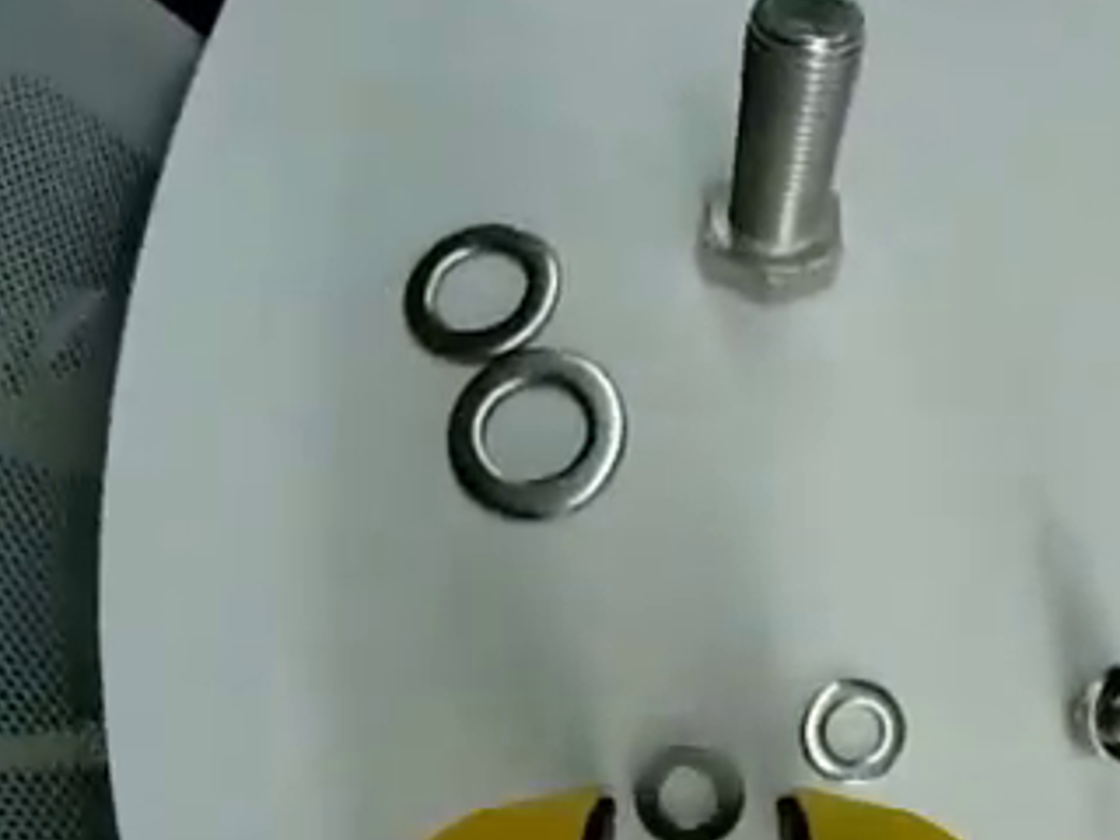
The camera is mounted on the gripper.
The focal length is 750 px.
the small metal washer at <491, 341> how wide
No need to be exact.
4cm

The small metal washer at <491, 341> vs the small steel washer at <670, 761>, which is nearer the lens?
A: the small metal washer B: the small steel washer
B: the small steel washer

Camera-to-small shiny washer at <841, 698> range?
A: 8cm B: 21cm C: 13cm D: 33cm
C: 13cm

